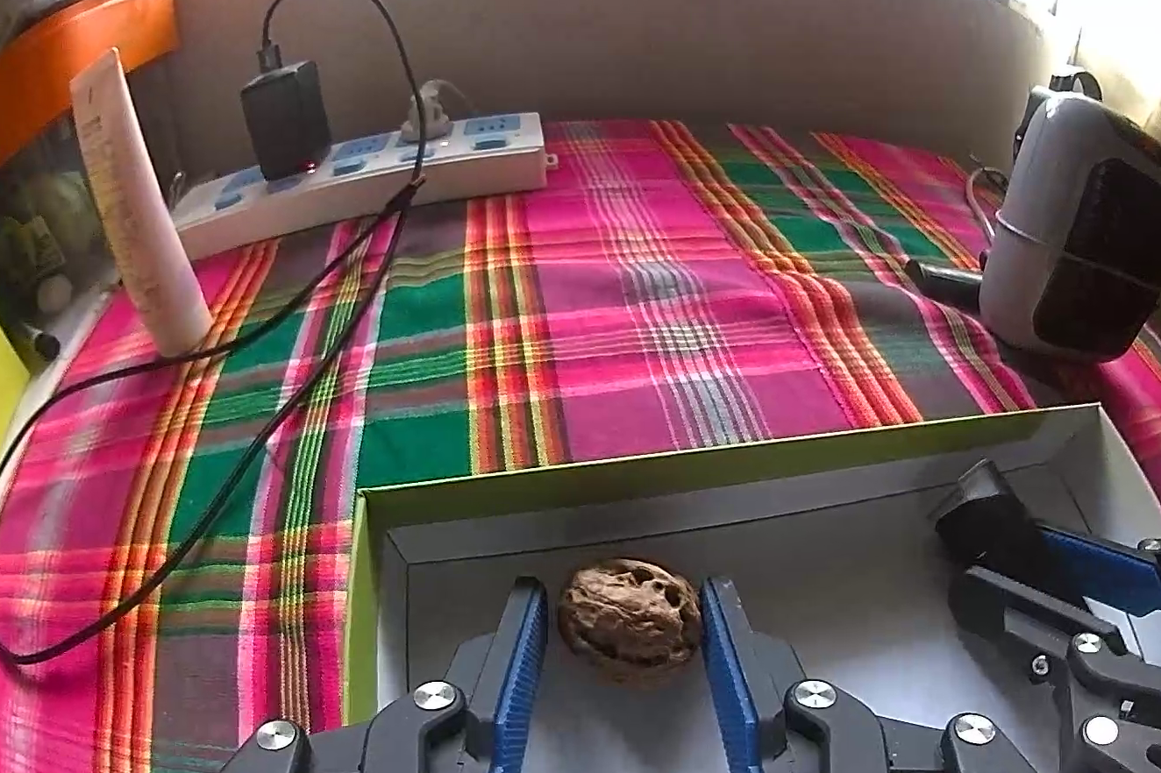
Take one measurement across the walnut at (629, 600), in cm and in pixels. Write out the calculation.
Actual size ≈ 2.7 cm
Edge pixels: (629, 557), (629, 681)
Size in pixels = 681 - 557 = 124 px
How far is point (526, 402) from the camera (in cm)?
17.3
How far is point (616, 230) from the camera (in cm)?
24.4
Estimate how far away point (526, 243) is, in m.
0.233
